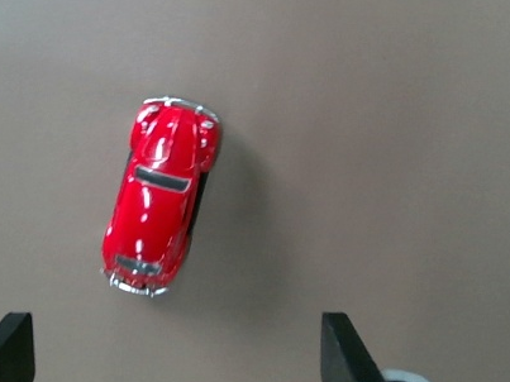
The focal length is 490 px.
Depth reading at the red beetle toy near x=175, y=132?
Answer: It's about 25.8cm away.
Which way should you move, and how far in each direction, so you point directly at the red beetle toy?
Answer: The move is 0.8cm to the left and 5.7cm up.
